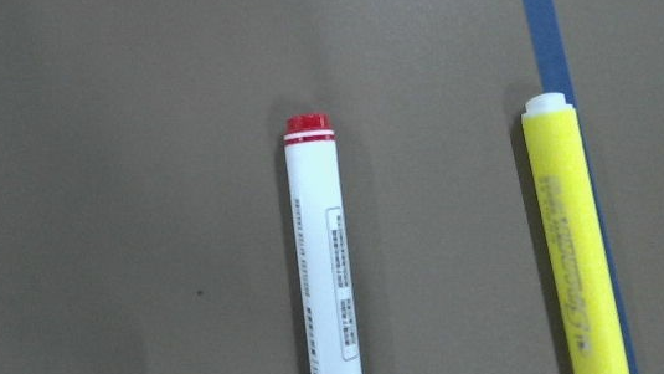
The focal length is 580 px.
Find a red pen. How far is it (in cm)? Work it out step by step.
Pixel: (324, 292)
Edge pixels: (301, 287), (351, 281)
Size in pixels = √((351 − 301)² + (287 − 281)²) = 50 px
Real size ≈ 1.5 cm
Distance from the camera = focal length × real size ÷ size in pixels = 580 × 1.5 ÷ 50 = 17.4 cm
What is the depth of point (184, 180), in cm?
18.3
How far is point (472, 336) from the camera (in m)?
0.182
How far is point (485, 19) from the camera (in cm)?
18.9
